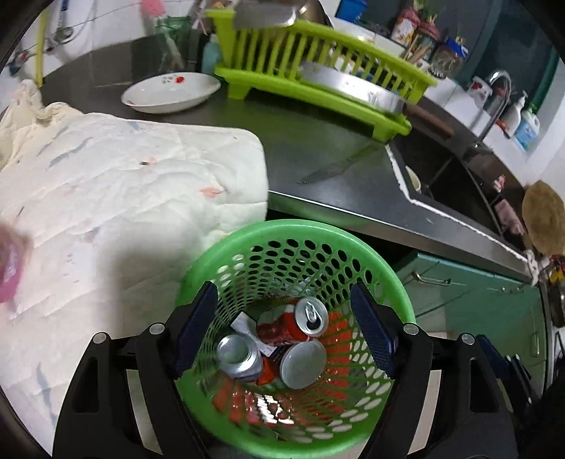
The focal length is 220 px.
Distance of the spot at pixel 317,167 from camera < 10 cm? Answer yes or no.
No
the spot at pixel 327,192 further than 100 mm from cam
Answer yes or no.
Yes
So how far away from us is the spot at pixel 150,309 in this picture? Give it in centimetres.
13.1 cm
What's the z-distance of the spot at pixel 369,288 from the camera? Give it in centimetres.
27.0 cm
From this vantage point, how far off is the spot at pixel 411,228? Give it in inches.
10.4 in
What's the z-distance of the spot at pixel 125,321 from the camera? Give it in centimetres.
11.8 cm
